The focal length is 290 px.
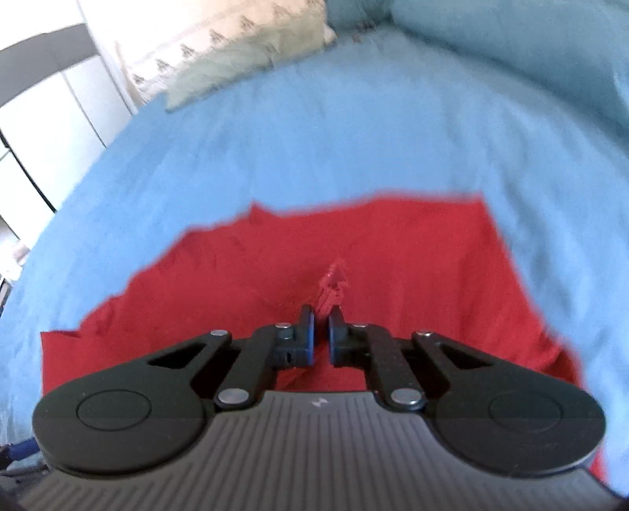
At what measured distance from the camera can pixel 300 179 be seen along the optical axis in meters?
0.332

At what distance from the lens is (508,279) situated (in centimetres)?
18.1

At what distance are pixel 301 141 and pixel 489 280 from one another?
0.309 m

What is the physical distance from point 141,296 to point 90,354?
97 millimetres

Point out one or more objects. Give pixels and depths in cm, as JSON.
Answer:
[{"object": "garment", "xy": [413, 267], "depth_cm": 21.2}]

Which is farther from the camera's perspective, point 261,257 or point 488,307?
point 261,257

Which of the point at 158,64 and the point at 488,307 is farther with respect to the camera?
the point at 158,64

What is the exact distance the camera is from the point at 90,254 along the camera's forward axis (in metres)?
0.385

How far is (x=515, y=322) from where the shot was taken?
0.522 ft

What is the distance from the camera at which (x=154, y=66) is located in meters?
1.042

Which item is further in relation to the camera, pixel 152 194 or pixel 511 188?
pixel 152 194

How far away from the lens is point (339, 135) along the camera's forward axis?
0.371m

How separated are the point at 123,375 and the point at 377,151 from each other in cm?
33.2

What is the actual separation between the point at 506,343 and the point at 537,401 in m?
0.129

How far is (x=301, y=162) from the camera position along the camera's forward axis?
0.353m

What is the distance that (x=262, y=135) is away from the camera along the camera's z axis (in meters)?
0.443

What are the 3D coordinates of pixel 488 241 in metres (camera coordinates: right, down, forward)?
(0.134, -0.010, 0.204)

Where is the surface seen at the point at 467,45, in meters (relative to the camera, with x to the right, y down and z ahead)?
(0.307, -0.430, 0.429)
